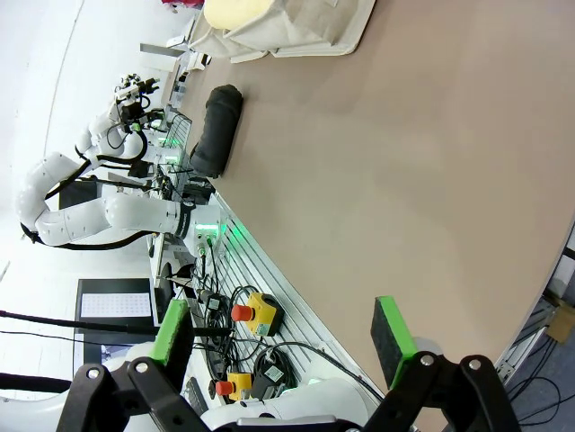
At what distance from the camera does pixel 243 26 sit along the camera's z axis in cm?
41.1

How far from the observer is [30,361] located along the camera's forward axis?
2.386 metres

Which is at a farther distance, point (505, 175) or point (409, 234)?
point (409, 234)

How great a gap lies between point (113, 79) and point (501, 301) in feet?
17.866

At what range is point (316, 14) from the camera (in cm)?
34.2

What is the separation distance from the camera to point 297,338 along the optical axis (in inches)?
25.39

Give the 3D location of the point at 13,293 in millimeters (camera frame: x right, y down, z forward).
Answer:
(-3348, 865, 2866)

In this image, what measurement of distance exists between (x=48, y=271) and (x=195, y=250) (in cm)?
371.6

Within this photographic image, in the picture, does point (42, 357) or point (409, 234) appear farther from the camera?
point (42, 357)

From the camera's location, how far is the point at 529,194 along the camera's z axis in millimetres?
187

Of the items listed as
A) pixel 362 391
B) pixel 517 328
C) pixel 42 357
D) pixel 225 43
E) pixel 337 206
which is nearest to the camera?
pixel 517 328

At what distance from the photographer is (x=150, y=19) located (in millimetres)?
4039

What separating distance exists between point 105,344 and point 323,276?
1052mm

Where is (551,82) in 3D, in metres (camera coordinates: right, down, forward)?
(0.197, -0.105, 0.169)

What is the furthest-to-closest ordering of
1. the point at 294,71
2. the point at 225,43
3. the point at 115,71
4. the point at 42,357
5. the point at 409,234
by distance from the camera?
the point at 115,71 → the point at 42,357 → the point at 225,43 → the point at 294,71 → the point at 409,234

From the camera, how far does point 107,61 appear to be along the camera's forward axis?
406.3 centimetres

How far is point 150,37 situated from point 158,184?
323.5cm

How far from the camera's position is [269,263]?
79.2 cm

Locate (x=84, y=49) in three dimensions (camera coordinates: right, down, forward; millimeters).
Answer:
(-3122, -2659, 3797)

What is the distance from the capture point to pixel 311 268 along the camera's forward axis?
0.403m

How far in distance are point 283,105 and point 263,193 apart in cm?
15.4

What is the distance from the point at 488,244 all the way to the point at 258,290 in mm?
666

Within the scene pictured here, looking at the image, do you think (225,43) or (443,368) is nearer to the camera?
(443,368)
